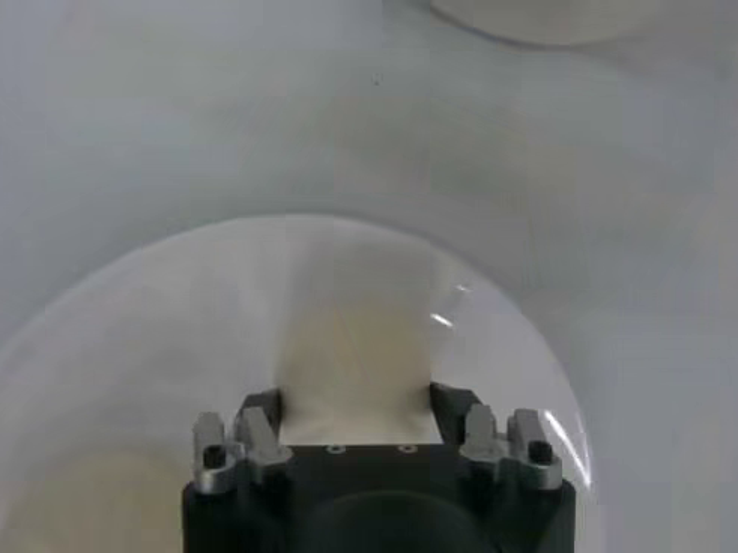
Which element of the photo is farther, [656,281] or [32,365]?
[656,281]

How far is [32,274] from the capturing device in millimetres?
203

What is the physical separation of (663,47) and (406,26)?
160 mm

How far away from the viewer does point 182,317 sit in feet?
0.69

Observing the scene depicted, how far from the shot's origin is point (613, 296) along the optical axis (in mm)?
291

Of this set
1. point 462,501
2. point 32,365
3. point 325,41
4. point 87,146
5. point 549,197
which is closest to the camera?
point 462,501

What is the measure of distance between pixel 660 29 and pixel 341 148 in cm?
20.8

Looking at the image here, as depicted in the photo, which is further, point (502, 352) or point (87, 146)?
point (502, 352)

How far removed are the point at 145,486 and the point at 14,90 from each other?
180 mm

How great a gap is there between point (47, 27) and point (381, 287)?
18.5cm

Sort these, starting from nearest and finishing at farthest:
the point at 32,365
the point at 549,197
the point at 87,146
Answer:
the point at 32,365, the point at 87,146, the point at 549,197

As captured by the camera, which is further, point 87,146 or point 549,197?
point 549,197

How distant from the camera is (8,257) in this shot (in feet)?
0.66

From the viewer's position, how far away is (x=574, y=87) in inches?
11.15

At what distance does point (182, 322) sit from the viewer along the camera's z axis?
210 mm

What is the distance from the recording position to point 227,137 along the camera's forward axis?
0.749ft

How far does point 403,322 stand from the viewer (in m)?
0.24

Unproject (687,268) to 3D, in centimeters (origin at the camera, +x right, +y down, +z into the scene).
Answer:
(18.9, -0.5, 30.6)

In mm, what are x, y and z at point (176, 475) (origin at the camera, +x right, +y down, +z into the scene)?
(-86, 89, 215)

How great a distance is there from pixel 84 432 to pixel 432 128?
8.52 inches

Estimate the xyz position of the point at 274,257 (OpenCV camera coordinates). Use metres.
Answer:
(-0.042, -0.008, 0.217)

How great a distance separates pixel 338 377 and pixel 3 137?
185mm

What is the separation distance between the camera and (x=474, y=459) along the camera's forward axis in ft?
0.51
